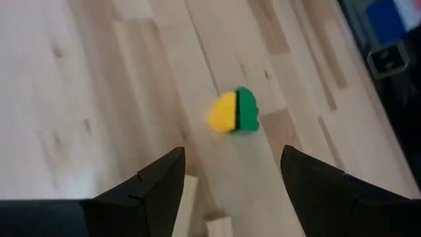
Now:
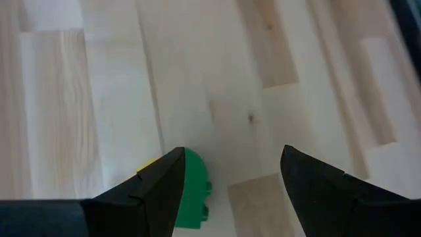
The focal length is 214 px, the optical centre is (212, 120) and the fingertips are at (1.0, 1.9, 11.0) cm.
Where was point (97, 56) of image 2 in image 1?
[167, 38]
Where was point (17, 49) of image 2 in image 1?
[114, 32]
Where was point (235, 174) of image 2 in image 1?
[263, 109]
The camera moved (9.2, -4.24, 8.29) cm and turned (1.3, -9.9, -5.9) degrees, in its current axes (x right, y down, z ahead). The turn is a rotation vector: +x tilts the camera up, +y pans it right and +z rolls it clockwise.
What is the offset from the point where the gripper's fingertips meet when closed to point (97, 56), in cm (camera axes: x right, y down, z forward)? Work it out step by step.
In image 1: (167, 38)
Lens distortion: small
With the camera's turn undone = (167, 38) rotated by (-1.3, 9.9, 5.9) degrees = (213, 43)
Parallax in x = 213 − 97 = 116 px
Pixels from centre = 213 − 212 = 1 px
Depth = (focal length × move right − pixels from centre × move ahead) ÷ parallax = (214 × 9.2 − 1 × 8.29) ÷ 116 = (1968.8 − 8.29) ÷ 116 = 1960.51 ÷ 116 = 16.9 cm
Right of the camera = (x − centre x) × depth ÷ focal length = (97 − 212) × 16.9 ÷ 214 = -9.1 cm
Down from the camera = (y − centre y) × depth ÷ focal length = (56 − 120) × 16.9 ÷ 214 = -5.1 cm
Offset = (right, down, depth) − fingertips = (-9.1, -5.1, 16.9) − (1.0, 1.9, 11.0) = (-10.1, -7.0, 5.9) cm
Between the fingers? no
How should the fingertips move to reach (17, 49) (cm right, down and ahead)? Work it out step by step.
In image 1: (114, 32)
Lens distortion: small
With the camera's turn undone = (114, 32) rotated by (-1.3, 9.9, 5.9) degrees = (165, 35)
Parallax in x = 165 − 17 = 148 px
Pixels from centre = 165 − 212 = -47 px
Depth = (focal length × move right − pixels from centre × move ahead) ÷ parallax = (214 × 9.2 − (-47) × 8.29) ÷ 148 = (1968.8 − (-389.63)) ÷ 148 = 2358.43 ÷ 148 = 15.9 cm
Right of the camera ≈ -14.7 cm
Down from the camera ≈ -5.4 cm
Offset = (right, down, depth) − fingertips = (-14.7, -5.4, 15.9) − (1.0, 1.9, 11.0) = (-15.7, -7.3, 4.9) cm
Between the fingers? no
